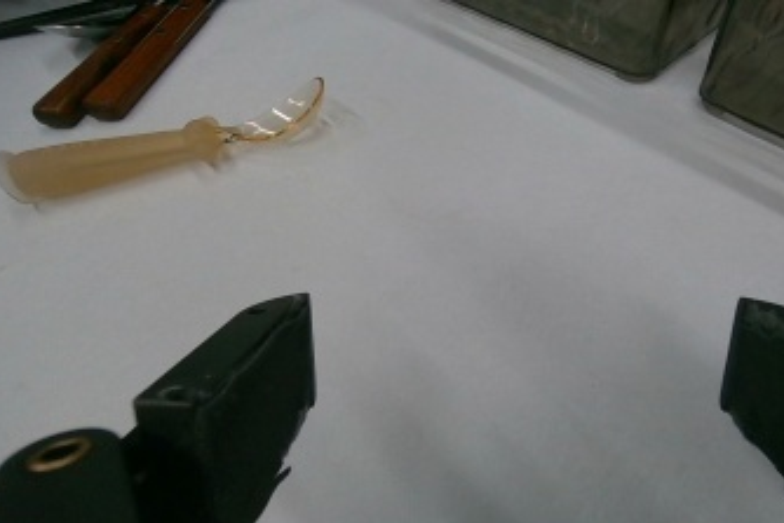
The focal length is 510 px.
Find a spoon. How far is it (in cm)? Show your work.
Pixel: (57, 170)
Endpoints: (0, 182), (317, 108)
Size in pixels = √((317 - 0)² + (182 - 108)²) = 326 px
True size ≈ 12.3 cm
Distance = focal length · true size / size in pixels = 510 · 12.3 / 326 = 19.2 cm
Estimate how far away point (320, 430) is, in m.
0.14
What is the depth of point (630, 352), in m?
0.14
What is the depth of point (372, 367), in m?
0.15
